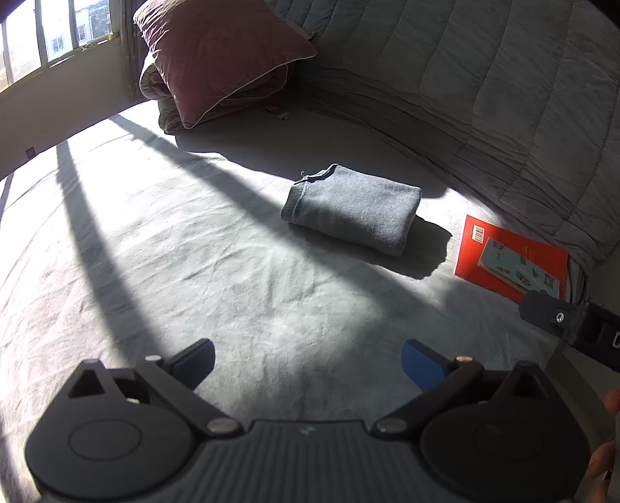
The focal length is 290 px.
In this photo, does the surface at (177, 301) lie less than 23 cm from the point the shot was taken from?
no

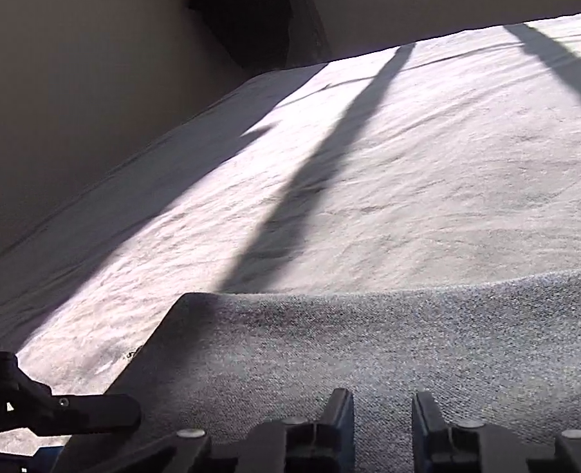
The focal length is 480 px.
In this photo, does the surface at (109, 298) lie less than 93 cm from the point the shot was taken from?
yes

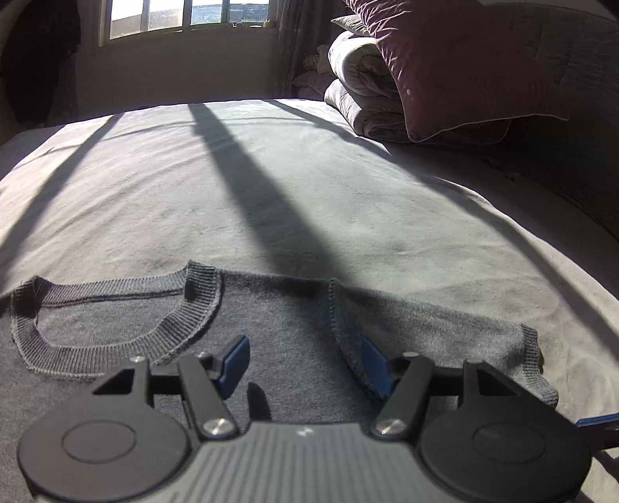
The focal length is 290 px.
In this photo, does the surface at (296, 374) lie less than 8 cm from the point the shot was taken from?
no

